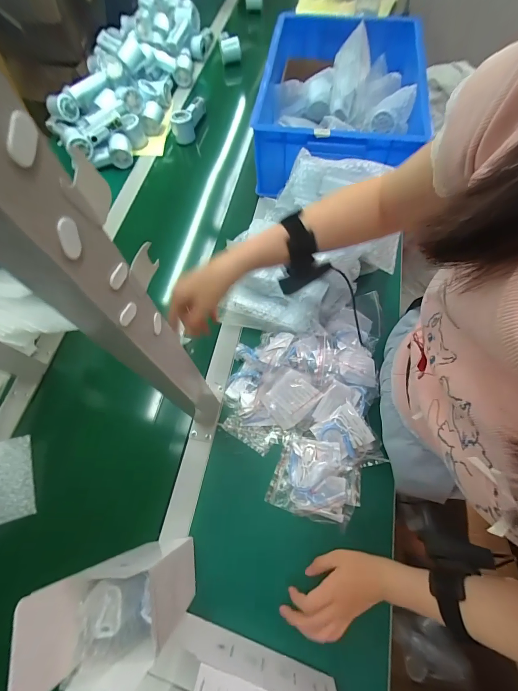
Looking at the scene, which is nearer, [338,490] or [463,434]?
[463,434]

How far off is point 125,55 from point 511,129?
939 mm

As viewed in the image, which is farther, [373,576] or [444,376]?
[373,576]

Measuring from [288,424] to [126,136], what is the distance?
0.80 metres

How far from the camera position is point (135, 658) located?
0.28 m

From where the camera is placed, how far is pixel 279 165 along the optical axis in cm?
66.9

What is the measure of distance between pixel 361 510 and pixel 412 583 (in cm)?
10.5

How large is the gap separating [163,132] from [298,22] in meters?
0.44

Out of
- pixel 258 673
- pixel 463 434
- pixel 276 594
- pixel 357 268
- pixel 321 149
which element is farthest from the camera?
pixel 321 149

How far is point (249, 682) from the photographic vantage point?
337mm

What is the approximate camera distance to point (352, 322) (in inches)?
21.41

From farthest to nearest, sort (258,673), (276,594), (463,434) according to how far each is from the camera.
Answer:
(276,594), (258,673), (463,434)

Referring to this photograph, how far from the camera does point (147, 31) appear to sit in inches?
32.77

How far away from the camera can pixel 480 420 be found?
0.19 m

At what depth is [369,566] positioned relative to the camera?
385 mm

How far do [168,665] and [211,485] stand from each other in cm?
21.9

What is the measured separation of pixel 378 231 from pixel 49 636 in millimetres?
511

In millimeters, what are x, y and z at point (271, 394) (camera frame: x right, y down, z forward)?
(21, 82, 500)

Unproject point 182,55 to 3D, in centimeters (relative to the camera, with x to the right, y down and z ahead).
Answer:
(-21.6, -81.9, 85.4)

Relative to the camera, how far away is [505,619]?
296mm

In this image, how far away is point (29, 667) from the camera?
22.9 cm

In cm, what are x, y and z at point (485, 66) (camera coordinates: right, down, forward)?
(14.8, -18.3, 19.8)

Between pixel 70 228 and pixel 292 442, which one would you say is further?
pixel 292 442
